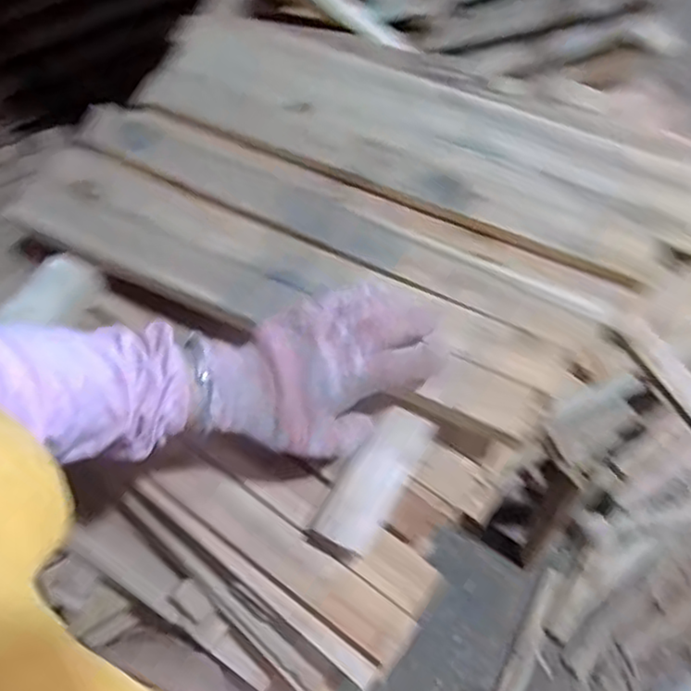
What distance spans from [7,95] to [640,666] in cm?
161.4

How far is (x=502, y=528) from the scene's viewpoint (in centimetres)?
134.0

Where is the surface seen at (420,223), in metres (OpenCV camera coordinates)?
(0.065, -0.107, 0.610)

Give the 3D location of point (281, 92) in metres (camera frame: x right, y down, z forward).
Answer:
(-0.061, -0.239, 0.657)

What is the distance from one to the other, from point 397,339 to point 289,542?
0.204 meters

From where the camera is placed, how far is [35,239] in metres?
0.695

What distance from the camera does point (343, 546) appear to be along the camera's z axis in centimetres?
56.1

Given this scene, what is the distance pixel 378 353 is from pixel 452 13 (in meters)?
0.526

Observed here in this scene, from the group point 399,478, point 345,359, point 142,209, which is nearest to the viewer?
point 345,359

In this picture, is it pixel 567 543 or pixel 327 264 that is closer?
pixel 327 264

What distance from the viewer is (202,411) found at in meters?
0.468

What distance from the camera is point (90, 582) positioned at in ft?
2.553

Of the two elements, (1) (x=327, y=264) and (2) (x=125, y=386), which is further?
(1) (x=327, y=264)

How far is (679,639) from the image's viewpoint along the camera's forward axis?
1278 millimetres

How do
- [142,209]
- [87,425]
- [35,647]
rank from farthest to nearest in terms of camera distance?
[142,209] > [87,425] > [35,647]

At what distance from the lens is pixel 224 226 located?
0.620m

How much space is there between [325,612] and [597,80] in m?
0.950

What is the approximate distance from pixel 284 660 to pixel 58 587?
1.057 feet

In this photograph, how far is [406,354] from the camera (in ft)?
1.632

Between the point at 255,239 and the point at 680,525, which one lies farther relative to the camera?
the point at 680,525

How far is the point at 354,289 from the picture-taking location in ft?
1.734

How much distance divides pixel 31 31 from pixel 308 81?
96.0cm

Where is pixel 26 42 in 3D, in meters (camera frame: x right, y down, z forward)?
(-0.611, -0.581, 1.336)
